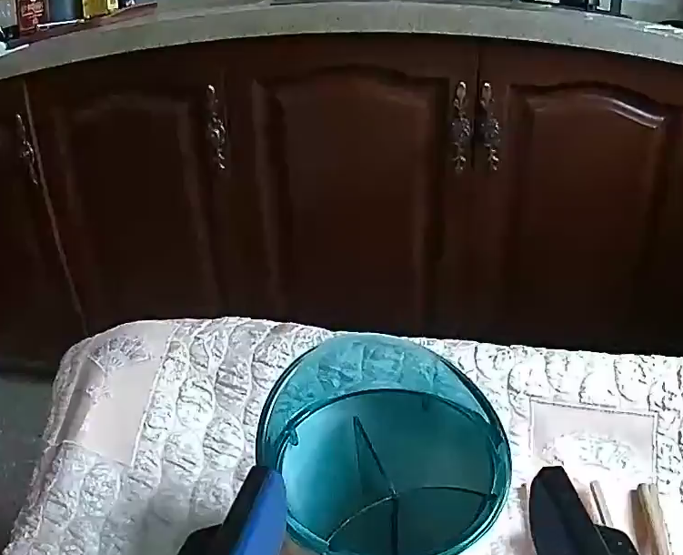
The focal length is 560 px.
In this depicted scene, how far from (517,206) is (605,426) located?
59.3cm

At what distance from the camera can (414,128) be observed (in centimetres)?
86.8

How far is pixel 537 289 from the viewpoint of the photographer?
0.984 metres

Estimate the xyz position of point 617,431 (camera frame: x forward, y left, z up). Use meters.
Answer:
(0.368, -0.204, -0.113)

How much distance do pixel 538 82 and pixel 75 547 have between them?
840 mm

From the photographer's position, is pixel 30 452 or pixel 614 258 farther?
pixel 30 452

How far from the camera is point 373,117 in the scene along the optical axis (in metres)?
0.867

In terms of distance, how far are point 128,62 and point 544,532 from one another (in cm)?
95.4

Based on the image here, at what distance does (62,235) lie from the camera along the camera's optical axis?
1044 millimetres

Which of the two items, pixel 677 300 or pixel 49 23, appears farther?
pixel 49 23

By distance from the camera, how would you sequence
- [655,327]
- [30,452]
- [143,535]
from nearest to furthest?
[143,535] → [655,327] → [30,452]

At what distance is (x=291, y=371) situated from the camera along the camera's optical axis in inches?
10.99

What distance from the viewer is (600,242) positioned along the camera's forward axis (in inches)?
36.09

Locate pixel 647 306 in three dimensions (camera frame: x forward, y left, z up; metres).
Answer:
(0.962, -0.588, -0.045)

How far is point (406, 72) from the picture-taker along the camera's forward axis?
82.2 cm

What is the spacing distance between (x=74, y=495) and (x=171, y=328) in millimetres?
163

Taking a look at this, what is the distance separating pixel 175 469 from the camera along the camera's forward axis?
37.5 cm

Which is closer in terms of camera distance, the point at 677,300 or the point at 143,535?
the point at 143,535

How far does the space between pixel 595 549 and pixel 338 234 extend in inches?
36.00

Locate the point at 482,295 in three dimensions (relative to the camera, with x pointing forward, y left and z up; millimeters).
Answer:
(1008, -259, -31)

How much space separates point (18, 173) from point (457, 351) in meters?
0.963

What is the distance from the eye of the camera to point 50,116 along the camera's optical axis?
911 mm

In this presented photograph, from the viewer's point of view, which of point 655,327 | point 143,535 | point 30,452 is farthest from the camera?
point 30,452
